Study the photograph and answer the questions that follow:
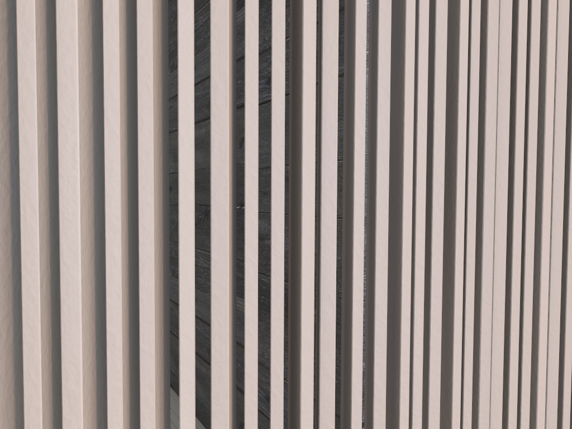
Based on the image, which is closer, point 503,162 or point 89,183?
point 89,183

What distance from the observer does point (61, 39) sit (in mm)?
364

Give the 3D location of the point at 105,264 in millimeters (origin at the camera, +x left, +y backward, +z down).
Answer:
(154, -421, 42)

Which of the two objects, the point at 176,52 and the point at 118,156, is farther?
the point at 176,52

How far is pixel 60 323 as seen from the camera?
41 cm

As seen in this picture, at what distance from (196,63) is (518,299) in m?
1.78

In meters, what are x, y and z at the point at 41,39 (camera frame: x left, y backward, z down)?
(0.18, -0.36, -0.13)

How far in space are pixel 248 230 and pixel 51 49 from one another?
21 cm

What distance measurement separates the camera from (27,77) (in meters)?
0.35

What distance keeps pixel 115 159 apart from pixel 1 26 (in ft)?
0.40

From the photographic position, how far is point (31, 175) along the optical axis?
0.35 m

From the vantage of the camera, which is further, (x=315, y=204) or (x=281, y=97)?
(x=315, y=204)

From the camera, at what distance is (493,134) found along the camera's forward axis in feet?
1.95

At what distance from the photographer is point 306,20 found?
462mm

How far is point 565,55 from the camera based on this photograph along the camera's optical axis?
2.17 feet

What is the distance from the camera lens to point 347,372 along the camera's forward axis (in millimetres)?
530

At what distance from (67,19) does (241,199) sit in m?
1.37

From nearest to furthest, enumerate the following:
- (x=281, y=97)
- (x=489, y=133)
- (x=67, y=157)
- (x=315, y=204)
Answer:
(x=67, y=157) → (x=281, y=97) → (x=489, y=133) → (x=315, y=204)

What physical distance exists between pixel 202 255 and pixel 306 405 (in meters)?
1.64

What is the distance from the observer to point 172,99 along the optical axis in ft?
7.87

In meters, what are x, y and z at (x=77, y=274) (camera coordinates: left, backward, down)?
(0.16, -0.37, 0.05)

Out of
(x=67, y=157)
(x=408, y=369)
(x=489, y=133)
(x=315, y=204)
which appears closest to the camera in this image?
(x=67, y=157)

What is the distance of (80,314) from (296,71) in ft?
0.97
